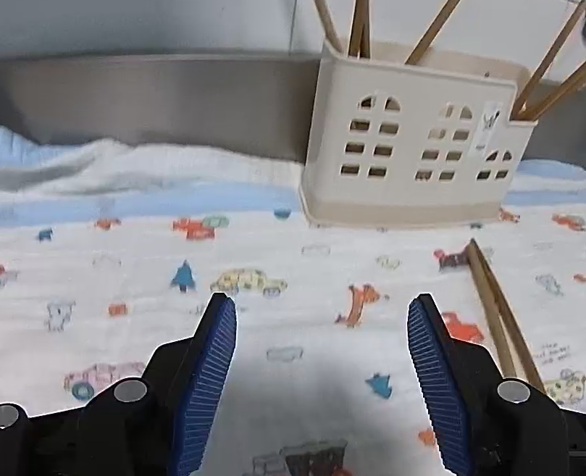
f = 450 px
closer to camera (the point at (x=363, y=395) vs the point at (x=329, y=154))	the point at (x=363, y=395)
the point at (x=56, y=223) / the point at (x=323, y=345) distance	227 mm
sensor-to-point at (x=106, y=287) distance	281 mm
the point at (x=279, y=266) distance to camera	320 mm
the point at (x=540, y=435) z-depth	64 mm
